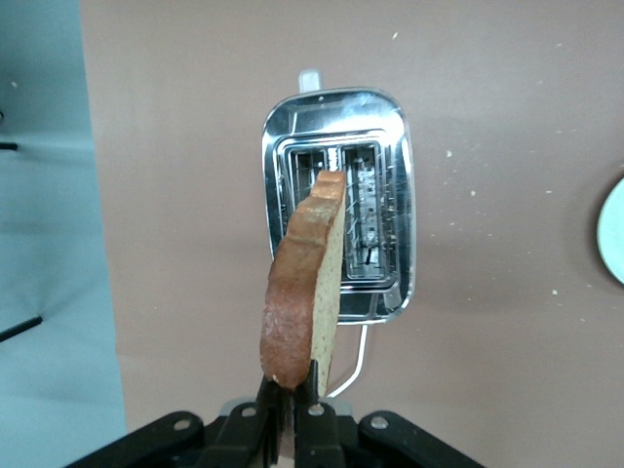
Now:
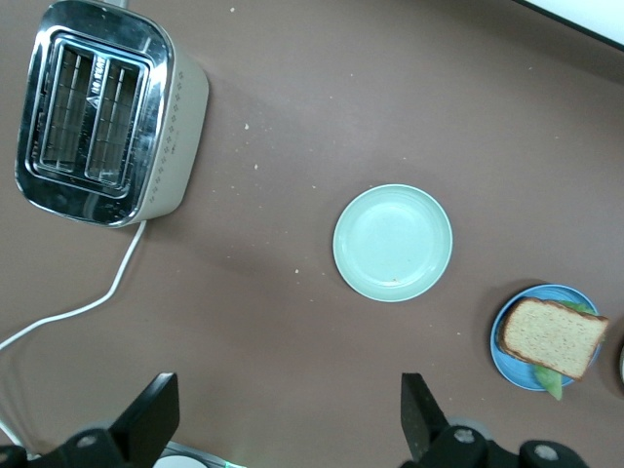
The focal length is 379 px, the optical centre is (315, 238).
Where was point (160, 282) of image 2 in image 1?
[401, 345]
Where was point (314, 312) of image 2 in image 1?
[590, 332]
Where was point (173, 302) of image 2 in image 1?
[421, 363]
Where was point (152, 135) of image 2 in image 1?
[408, 210]
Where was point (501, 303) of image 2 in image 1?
out of view
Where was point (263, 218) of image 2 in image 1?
[497, 246]
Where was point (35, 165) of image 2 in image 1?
hidden
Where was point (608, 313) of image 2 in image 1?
out of view
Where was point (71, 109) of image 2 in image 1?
hidden
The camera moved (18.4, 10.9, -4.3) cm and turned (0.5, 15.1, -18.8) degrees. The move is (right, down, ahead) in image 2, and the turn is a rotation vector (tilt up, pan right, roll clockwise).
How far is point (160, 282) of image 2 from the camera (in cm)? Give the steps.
Same point in image 1: (401, 345)
Lens distortion: small
Without the rotation = (401, 345) rotated by (-0.5, -15.1, 18.8) degrees = (263, 353)
Shift in x = 263 - 160 = 103 px
Pixels from centre = 263 - 315 = -52 px
Depth = (focal length * move right - pixels from centre * move ahead) / shift = (379 * 18.4 - (-52) * (-4.3)) / 103 = (6973.6 - 223.6) / 103 = 6750 / 103 = 65.5 cm
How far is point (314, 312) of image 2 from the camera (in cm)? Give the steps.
Same point in image 1: (590, 332)
Lens distortion: small
Without the rotation = (590, 332) rotated by (-0.5, -15.1, 18.8) degrees = (424, 382)
Shift in x = 424 - 314 = 110 px
Pixels from centre = 424 - 315 = 109 px
Depth = (focal length * move right - pixels from centre * move ahead) / shift = (379 * 18.4 - 109 * (-4.3)) / 110 = (6973.6 - (-468.7)) / 110 = 7442.3 / 110 = 67.7 cm
